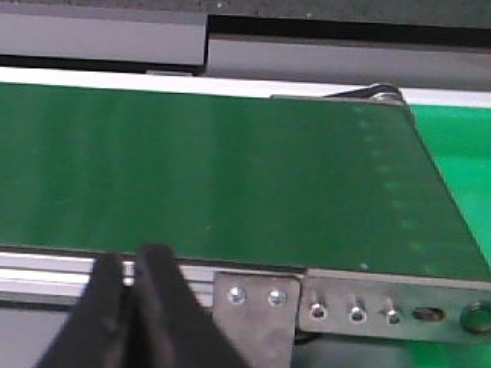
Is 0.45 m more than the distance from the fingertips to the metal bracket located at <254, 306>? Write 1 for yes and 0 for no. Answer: 1
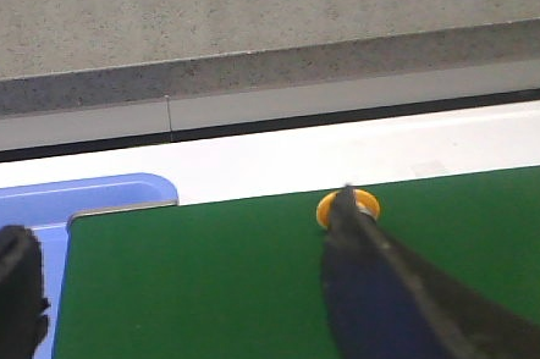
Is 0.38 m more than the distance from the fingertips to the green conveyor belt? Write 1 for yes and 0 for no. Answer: 1
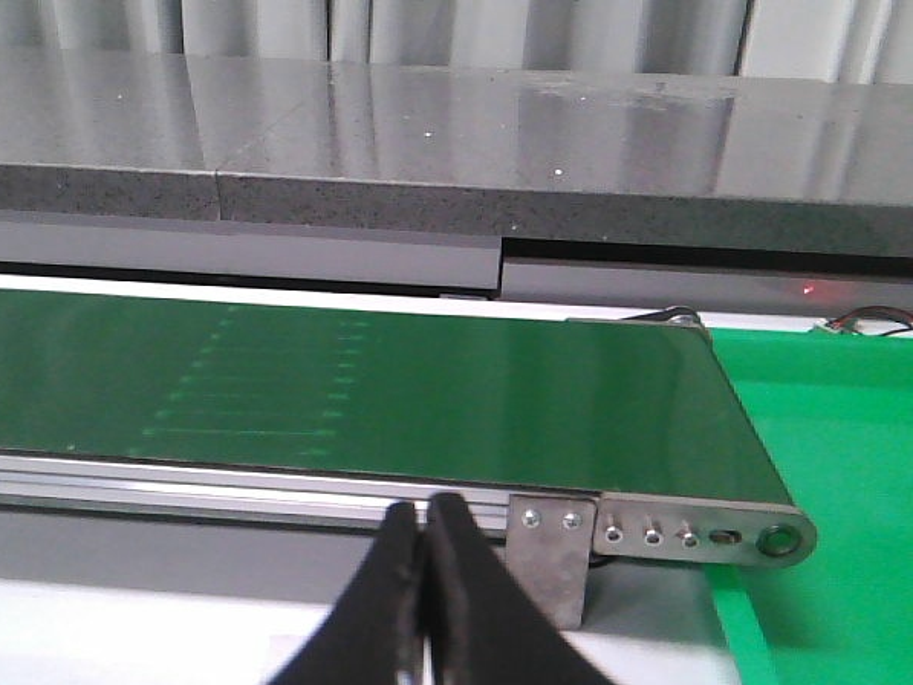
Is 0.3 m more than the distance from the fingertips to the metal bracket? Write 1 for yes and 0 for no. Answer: 1
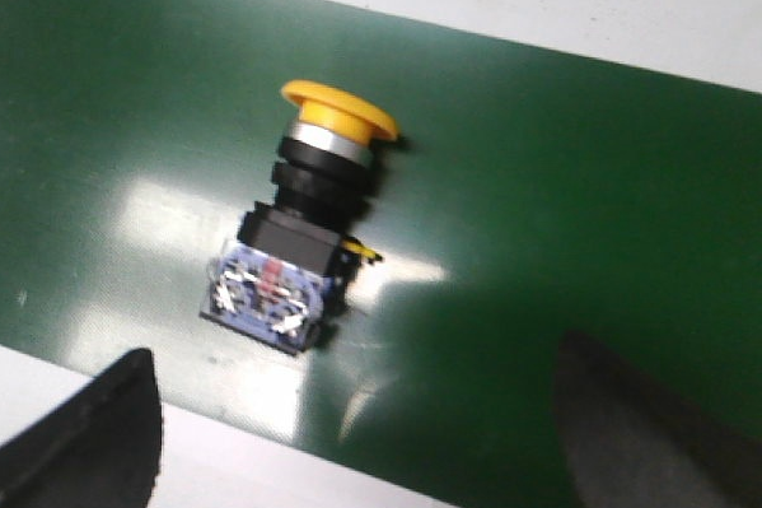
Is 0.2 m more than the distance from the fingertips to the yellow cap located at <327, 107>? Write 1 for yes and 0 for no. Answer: 1
